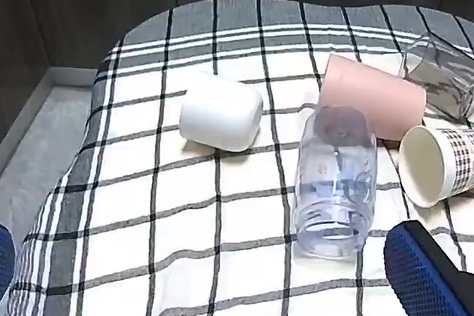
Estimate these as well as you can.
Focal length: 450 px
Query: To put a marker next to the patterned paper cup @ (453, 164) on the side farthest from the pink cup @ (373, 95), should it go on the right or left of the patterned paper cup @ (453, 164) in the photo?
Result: right
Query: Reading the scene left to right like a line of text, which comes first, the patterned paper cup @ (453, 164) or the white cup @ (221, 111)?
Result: the white cup
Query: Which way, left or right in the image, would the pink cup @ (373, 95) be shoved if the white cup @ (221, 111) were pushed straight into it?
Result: right
